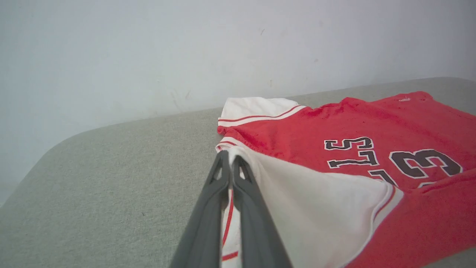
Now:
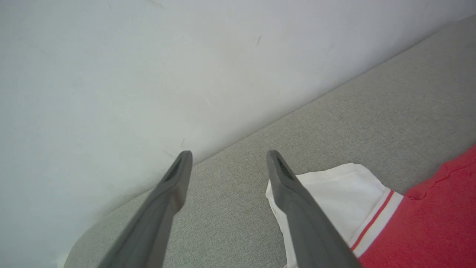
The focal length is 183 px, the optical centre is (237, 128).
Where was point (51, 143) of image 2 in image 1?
[101, 46]
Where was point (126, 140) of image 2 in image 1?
[149, 67]
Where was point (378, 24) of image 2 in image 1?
[345, 39]
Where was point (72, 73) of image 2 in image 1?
[140, 0]
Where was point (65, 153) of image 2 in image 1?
[105, 60]
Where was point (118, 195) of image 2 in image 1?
[121, 122]
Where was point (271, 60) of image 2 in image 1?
[264, 40]
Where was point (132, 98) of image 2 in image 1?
[166, 32]
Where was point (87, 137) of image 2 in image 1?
[125, 52]
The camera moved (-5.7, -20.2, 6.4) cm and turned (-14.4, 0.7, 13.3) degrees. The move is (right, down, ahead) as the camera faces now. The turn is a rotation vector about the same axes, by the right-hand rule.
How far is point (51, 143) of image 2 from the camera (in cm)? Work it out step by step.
Match in image 1: (101, 46)
Lens distortion: too large to triangulate
Estimated depth ≈ 24.7 cm
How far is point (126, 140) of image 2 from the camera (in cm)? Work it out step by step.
Match in image 1: (149, 67)
Lens distortion: small
With the camera's turn undone = (149, 67) rotated by (14.4, -0.7, -13.3) degrees = (117, 36)
Disparity in y = 36 − 140 = -104 px
Pixels from centre = 36 − 128 = -92 px
Depth = (focal length × move down − pixels from centre × move ahead) / disparity = (183 × (-20.2) − (-92) × 6.4) / (-104) = (-3696.6 − (-588.8)) / (-104) = -3107.8 / (-104) = 29.9 cm
